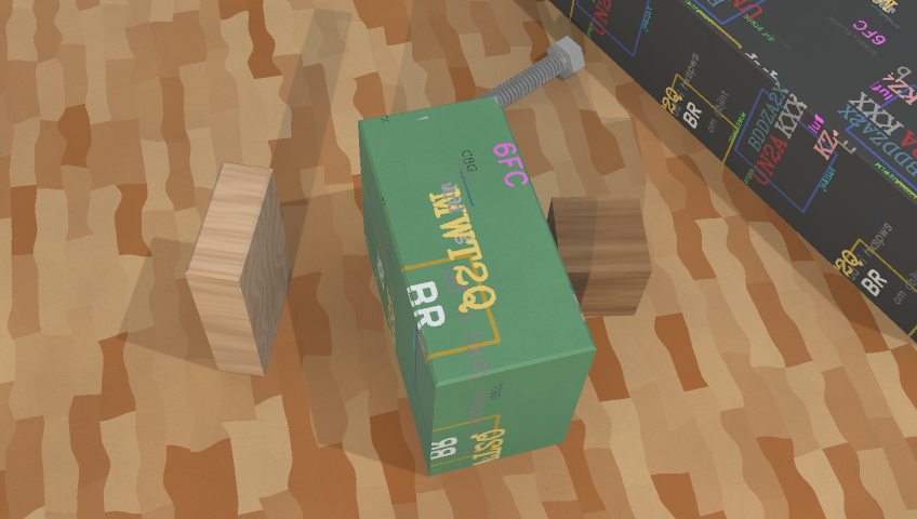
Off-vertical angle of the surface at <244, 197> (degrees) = 90 deg
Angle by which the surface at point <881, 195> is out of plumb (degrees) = 0 deg
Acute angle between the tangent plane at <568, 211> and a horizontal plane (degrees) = 0 deg
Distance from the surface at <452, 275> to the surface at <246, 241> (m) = 0.05 m
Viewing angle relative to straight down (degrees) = 32 deg
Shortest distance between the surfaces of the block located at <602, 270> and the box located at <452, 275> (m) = 0.01 m
